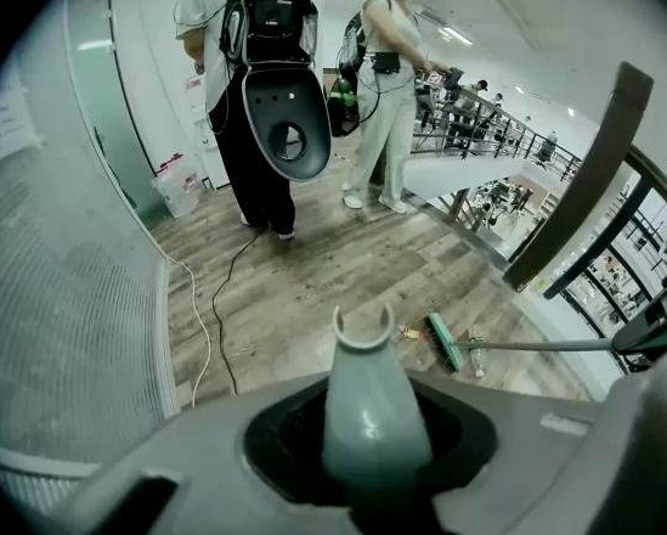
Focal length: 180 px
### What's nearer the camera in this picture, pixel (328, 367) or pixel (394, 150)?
Comparing how far pixel (328, 367) and pixel (394, 150) are from the camera, the nearer is pixel (328, 367).

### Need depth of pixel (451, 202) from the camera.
The distance between the lens and pixel (451, 202) is 286.1 cm.

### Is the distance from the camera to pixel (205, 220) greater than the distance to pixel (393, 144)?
yes

